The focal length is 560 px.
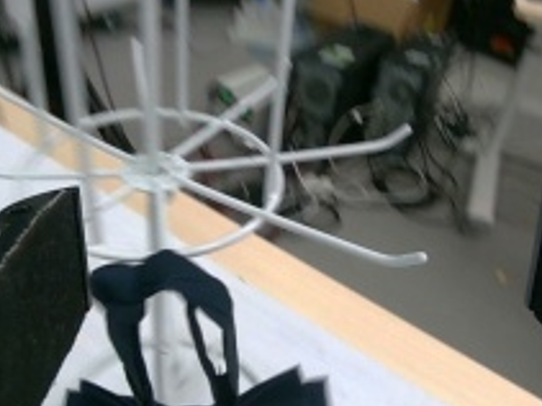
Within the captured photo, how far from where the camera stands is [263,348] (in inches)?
16.00

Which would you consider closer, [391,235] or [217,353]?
[217,353]

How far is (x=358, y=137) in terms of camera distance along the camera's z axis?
182.8 centimetres

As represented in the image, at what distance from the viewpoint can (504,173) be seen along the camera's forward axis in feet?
6.25

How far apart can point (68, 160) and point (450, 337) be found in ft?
3.42

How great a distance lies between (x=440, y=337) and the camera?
1313 millimetres

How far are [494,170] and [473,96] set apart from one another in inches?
26.85

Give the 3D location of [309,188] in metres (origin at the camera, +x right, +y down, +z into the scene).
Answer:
(0.114, -0.043, 1.678)

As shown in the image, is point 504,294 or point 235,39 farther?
point 235,39

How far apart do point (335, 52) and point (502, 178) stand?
2.392ft

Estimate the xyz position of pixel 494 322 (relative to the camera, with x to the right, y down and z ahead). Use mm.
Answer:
(538, 288, 1371)

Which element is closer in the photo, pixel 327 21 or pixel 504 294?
pixel 504 294

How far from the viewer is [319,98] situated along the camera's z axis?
1.62 meters

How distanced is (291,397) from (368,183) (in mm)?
1554

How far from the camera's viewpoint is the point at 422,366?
16.89 inches

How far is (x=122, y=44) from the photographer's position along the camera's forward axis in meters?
2.35

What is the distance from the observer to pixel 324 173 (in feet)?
5.78
